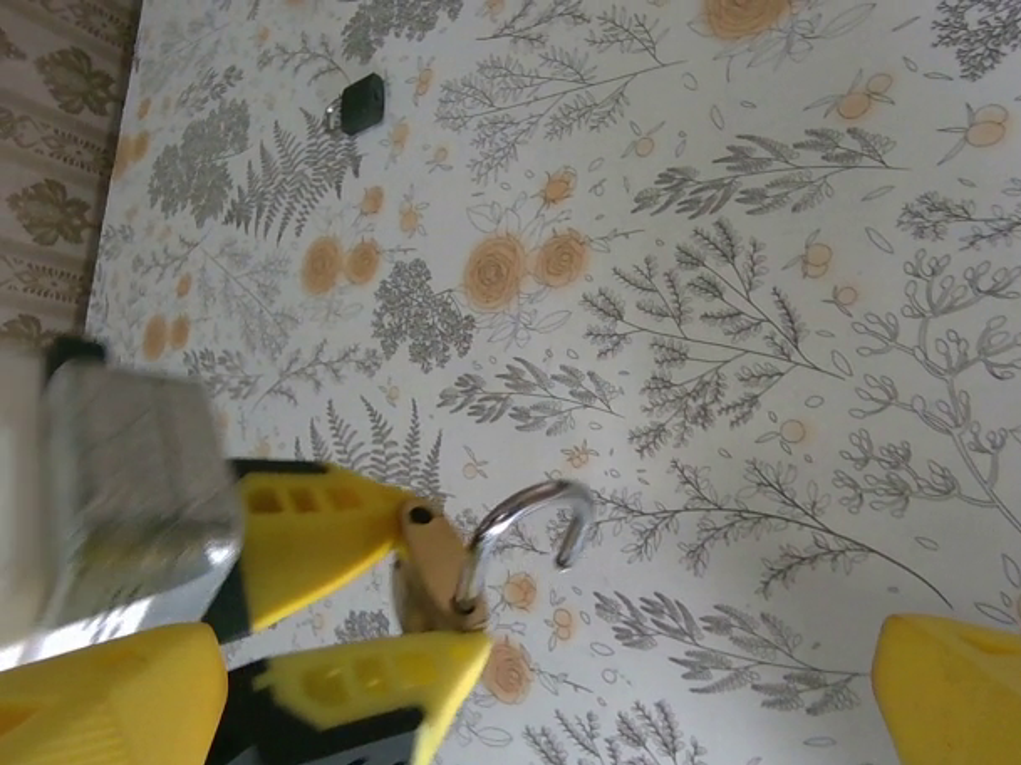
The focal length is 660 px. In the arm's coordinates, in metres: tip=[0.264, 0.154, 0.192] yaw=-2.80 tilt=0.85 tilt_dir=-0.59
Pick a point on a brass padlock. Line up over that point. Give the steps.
Brass padlock: at (441, 571)
Where the gripper would land: (820, 579)
Error right in the picture ≈ -0.080 m
Error up in the picture ≈ 0.008 m
Picture right, in the arm's axes = (cos(yaw), sin(yaw)) = (cos(-2.80), sin(-2.80)) = (-0.942, -0.335)
Picture up, in the arm's axes = (-sin(yaw), cos(yaw)) = (0.335, -0.942)
Move = error right × picture right + error up × picture up = -0.080 × (-0.942, -0.335) + 0.008 × (0.335, -0.942) = (0.078, 0.019) m
New position = tip + move = (0.264, 0.154) + (0.078, 0.019) = (0.342, 0.173) m
Length of the move = √(0.078² + 0.019²) = 0.080 m
Already lined up (within 0.02 m)? 0.080 ≥ 0.02, so no
